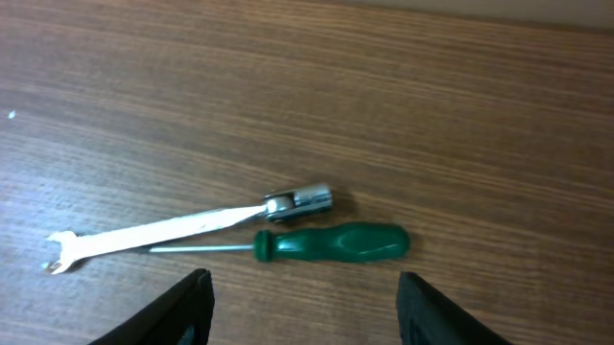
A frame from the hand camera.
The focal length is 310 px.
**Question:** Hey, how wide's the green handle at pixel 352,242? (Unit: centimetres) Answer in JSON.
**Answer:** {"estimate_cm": 1.6}

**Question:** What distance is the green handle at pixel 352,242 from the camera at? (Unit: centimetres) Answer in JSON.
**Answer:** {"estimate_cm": 14.9}

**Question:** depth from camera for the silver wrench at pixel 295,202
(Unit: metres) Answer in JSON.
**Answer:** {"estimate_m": 0.151}

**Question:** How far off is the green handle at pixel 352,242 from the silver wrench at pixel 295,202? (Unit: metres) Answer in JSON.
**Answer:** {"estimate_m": 0.034}

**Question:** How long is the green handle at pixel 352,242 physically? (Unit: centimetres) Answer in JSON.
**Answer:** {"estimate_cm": 7.5}

